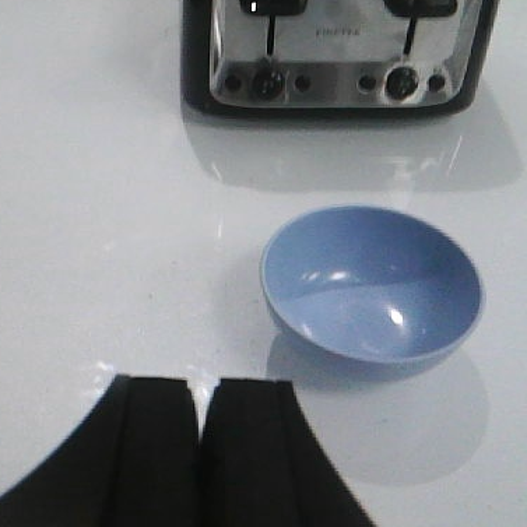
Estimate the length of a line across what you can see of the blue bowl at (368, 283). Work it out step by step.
True size ≈ 13.2 cm
Edges: (267, 244), (474, 325)
Apparent size = √((474 − 267)² + (325 − 244)²) = 222 px
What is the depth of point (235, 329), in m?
0.47
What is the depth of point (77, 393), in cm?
43.1
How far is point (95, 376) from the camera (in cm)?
43.9
